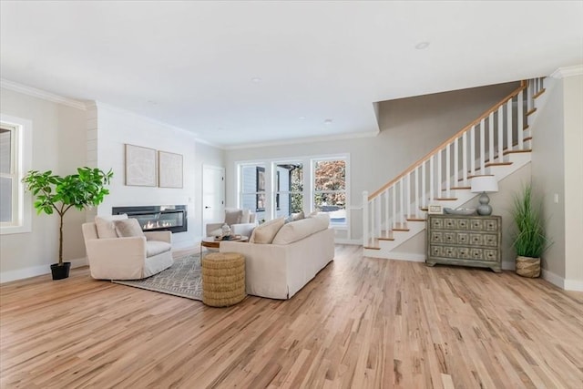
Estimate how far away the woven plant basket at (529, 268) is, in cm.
366.4
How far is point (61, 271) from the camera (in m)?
3.742
